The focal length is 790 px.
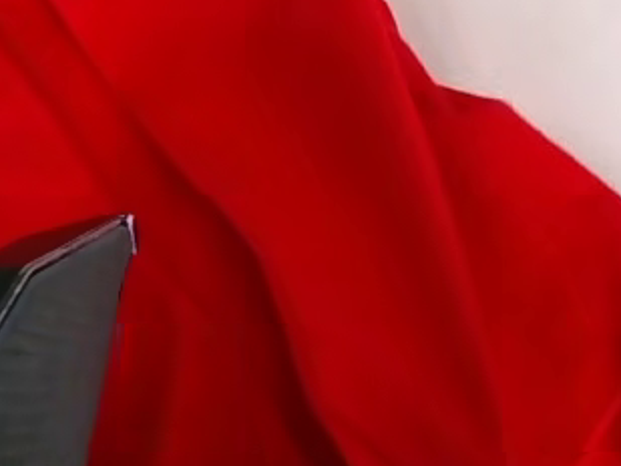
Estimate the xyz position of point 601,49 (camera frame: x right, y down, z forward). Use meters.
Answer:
(0.058, -0.036, 0.149)

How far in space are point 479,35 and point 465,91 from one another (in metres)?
0.01

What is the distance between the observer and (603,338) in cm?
11.3

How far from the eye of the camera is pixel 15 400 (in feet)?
0.24

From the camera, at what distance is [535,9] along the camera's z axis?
6.21 inches

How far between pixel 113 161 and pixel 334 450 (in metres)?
0.07

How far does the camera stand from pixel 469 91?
0.15 metres

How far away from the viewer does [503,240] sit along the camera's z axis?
122 mm

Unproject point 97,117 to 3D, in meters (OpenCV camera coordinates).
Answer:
(-0.041, -0.023, 0.154)

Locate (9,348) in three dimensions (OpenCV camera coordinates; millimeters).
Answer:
(-26, 10, 71)

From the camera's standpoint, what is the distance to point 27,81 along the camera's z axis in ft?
0.53

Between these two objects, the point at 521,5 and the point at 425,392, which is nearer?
the point at 425,392

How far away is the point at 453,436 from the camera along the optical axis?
10.8 centimetres

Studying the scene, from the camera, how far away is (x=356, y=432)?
4.30 inches

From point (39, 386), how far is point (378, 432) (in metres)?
0.05

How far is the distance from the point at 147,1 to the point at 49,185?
42mm

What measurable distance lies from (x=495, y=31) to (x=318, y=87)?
0.04 meters

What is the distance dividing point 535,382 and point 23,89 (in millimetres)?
114

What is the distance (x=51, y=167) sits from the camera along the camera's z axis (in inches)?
5.89
